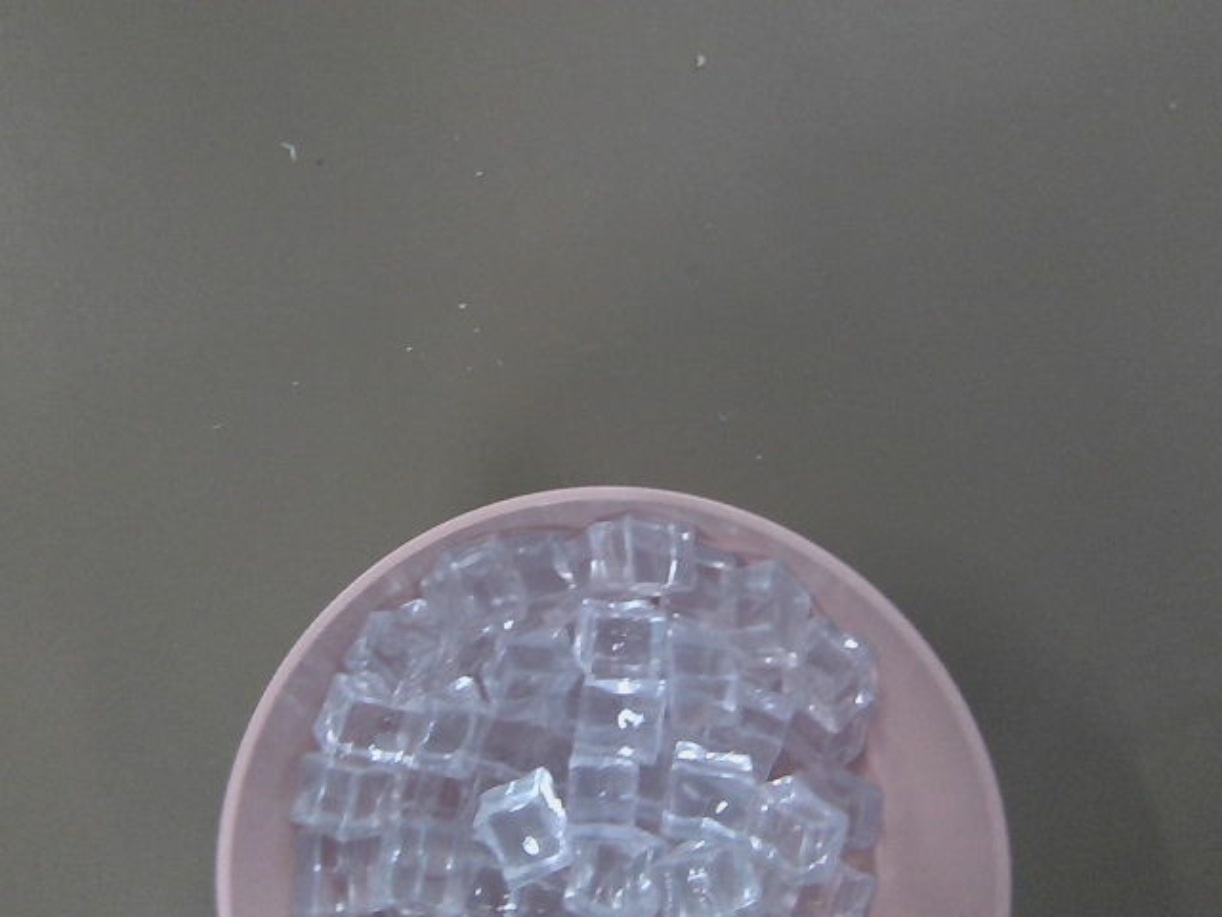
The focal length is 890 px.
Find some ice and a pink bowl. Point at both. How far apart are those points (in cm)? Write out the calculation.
Ice: pixel (520, 820), depth: about 25.7 cm
Pink bowl: pixel (944, 849), depth: about 26.0 cm
Offset across the image: about 12.4 cm
Depth offset = 26.0 - 25.7 = 0.3 cm
Distance = sqrt(offset across the image^2 + depth offset^2) = sqrt(12.4^2 + 0.3^2) = 12.4 cm
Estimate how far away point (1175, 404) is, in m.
0.326
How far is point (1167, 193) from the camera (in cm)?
32.8
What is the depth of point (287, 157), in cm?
32.5
